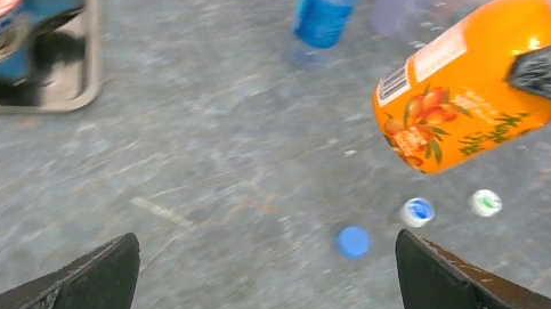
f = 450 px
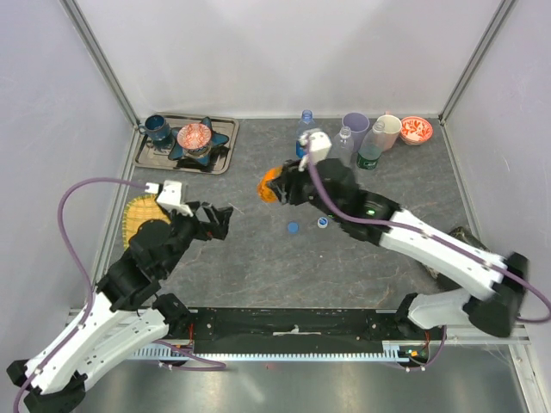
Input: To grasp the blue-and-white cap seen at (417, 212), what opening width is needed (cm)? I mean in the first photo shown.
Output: 3.7
